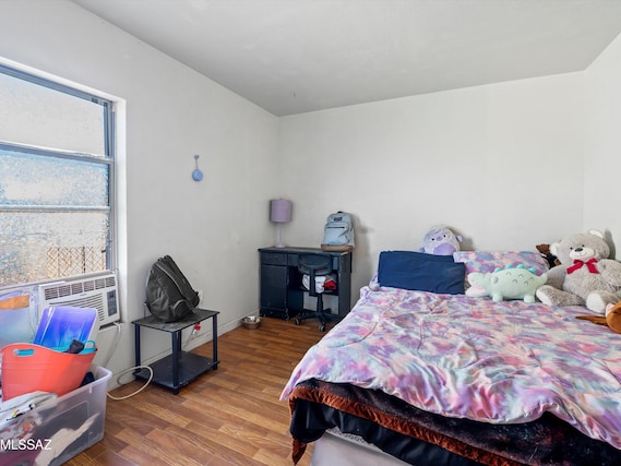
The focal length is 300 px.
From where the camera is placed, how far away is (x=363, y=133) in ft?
11.8

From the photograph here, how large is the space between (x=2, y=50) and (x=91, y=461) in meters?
2.21

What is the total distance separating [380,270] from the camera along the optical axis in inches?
115

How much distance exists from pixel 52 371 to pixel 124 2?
2165mm

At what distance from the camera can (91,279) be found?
6.63 feet

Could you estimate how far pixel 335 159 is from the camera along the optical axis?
3.75 meters

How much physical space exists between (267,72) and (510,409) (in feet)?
9.63

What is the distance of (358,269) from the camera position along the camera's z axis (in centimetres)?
368

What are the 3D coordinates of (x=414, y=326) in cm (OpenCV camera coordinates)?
(62, 57, 181)

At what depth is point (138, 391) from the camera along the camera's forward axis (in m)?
2.09

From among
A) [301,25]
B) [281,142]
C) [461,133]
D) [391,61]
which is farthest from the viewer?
[281,142]

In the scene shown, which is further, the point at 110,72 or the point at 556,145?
the point at 556,145

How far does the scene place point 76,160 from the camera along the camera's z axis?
2.00m

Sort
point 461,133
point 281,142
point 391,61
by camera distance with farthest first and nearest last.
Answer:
point 281,142 > point 461,133 > point 391,61

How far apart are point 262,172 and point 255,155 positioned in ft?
0.79

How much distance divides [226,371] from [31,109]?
221cm

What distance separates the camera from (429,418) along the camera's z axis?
1.14 m

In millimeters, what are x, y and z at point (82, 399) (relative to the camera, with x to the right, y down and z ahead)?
(-1203, 880, 1546)

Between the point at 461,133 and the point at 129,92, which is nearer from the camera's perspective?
the point at 129,92

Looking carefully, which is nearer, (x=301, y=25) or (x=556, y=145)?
(x=301, y=25)

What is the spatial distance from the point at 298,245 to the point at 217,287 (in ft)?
4.24

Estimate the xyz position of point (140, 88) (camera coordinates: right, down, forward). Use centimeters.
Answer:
(-131, -111, 227)

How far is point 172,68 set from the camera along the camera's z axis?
252 centimetres
